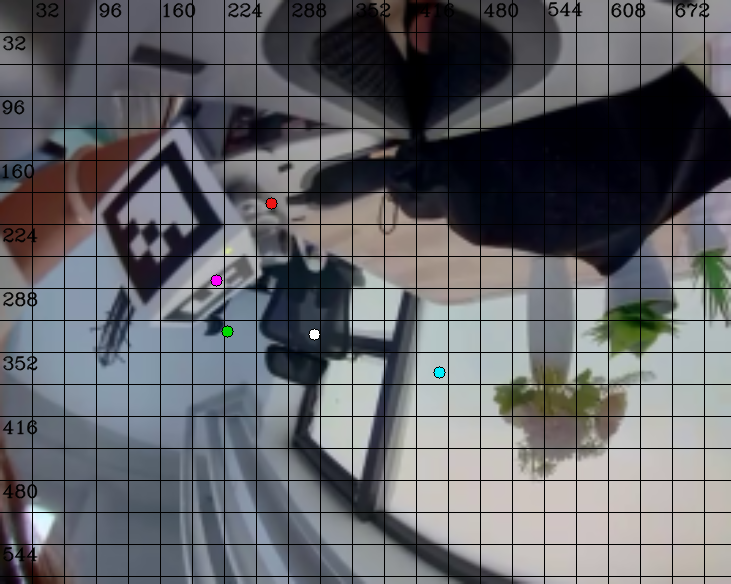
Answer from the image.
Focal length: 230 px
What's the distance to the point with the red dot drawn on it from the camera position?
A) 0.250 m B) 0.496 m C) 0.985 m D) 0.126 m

D

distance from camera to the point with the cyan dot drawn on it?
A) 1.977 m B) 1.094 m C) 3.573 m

B

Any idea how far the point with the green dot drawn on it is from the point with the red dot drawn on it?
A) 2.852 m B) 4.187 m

A

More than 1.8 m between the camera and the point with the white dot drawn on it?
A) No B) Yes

A

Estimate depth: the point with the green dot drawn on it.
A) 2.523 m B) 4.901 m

A

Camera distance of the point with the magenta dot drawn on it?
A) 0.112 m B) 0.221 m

A

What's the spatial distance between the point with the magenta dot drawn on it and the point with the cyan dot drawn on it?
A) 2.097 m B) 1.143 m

B

